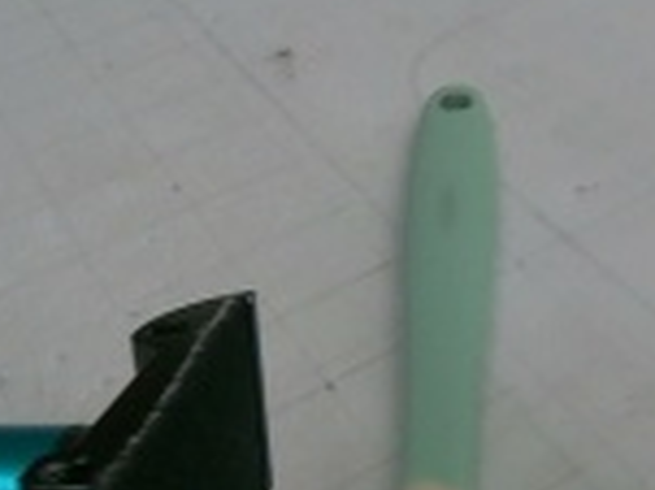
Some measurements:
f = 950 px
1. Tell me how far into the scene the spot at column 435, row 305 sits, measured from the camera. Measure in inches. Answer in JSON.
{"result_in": 6.4}
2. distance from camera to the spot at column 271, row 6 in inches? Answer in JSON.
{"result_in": 9.7}
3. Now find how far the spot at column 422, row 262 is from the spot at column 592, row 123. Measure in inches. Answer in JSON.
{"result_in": 2.1}
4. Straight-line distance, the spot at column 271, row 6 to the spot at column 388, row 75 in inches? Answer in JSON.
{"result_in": 1.8}
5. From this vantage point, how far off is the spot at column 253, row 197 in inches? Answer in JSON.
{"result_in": 7.6}
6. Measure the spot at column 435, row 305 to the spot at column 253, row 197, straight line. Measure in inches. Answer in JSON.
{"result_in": 1.9}
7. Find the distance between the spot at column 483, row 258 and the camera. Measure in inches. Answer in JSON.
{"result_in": 6.7}
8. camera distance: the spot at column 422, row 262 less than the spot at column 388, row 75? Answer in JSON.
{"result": true}
